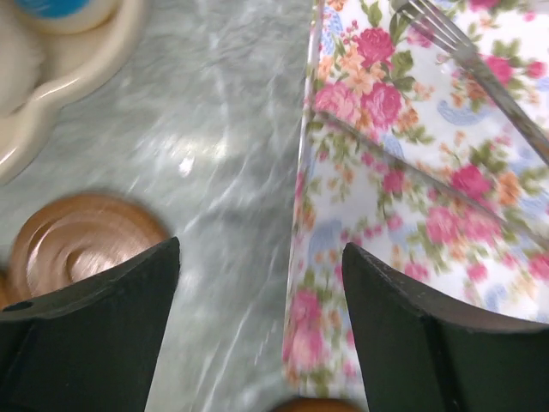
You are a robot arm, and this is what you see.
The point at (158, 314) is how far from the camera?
around 12 cm
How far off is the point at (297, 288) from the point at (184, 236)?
around 9 cm
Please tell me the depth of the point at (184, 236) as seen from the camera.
around 24 cm
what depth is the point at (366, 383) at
around 11 cm
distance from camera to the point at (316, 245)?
around 25 cm
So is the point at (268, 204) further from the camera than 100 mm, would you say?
yes
